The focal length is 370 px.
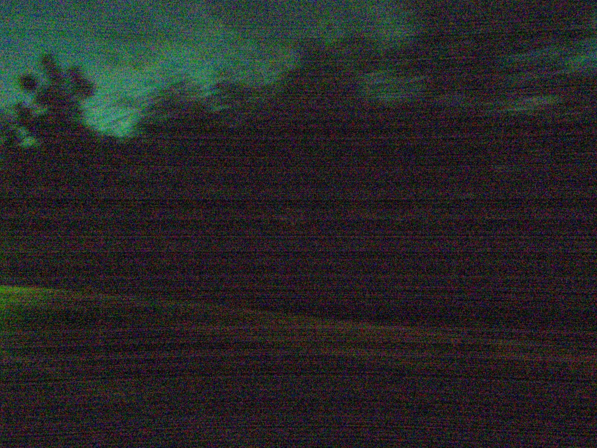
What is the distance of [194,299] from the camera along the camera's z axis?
6.78 metres

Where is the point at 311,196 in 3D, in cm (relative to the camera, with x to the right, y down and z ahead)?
(22, -44, 615)

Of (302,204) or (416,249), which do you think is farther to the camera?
(302,204)

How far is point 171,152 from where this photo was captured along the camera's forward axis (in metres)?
7.41

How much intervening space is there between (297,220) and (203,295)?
230 centimetres

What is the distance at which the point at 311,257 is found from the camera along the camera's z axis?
6.20 meters

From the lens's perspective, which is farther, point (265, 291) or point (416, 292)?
point (265, 291)

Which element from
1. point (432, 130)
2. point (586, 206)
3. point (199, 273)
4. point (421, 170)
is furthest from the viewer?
point (199, 273)

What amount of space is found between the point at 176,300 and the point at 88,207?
14.4 ft

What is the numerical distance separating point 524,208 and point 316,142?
2995 mm

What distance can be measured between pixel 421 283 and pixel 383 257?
2.34ft

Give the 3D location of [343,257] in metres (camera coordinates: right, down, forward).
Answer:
(0.68, 0.48, 5.43)

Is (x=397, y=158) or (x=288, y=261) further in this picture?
(x=288, y=261)

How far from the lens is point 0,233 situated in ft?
56.2

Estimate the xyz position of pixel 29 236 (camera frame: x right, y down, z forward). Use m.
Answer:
(-9.84, 0.43, 13.61)

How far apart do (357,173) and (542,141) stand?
253 centimetres

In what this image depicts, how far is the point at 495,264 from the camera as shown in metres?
4.71

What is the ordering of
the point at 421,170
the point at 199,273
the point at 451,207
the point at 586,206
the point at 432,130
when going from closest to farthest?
the point at 432,130
the point at 586,206
the point at 421,170
the point at 451,207
the point at 199,273

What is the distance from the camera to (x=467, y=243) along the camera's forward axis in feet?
17.0

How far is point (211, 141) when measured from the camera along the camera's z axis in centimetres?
760

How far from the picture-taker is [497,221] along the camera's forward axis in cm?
495

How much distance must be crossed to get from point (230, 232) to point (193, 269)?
976 mm

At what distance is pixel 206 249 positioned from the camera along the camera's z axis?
21.1 ft
